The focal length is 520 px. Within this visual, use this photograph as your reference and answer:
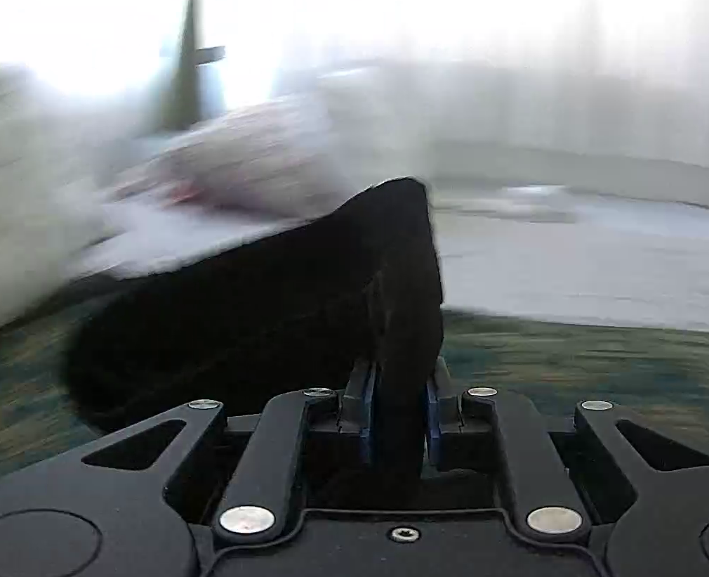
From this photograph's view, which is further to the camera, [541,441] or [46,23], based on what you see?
[46,23]

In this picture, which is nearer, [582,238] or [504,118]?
[582,238]

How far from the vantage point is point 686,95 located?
1433 mm

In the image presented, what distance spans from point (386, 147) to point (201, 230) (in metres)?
0.429

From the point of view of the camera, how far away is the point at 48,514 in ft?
0.192

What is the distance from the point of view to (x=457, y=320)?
23.91 inches

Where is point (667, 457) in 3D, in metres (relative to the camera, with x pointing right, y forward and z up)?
(0.052, 0.074, -0.030)

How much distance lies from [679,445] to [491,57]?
1.703 m

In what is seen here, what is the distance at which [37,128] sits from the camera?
0.622 meters

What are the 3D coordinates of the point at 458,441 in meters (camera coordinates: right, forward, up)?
(0.019, 0.096, -0.029)

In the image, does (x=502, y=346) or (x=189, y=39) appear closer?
(x=502, y=346)

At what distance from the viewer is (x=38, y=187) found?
599 millimetres

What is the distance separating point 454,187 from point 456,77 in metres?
0.394

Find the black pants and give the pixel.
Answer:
[281,319]

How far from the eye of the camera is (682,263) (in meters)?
0.864

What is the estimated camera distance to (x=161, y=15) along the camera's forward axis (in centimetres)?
149.6

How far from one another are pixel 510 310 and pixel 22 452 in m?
0.565

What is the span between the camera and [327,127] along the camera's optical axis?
40.85 inches
